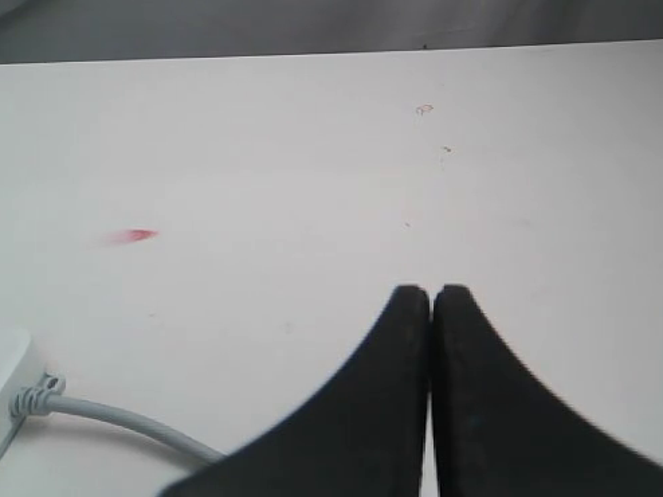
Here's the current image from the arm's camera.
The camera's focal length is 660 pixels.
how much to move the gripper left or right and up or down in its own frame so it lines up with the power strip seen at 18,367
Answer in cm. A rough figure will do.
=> left by 18 cm, then down by 11 cm
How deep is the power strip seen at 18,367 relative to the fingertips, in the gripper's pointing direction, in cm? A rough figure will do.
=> 15 cm
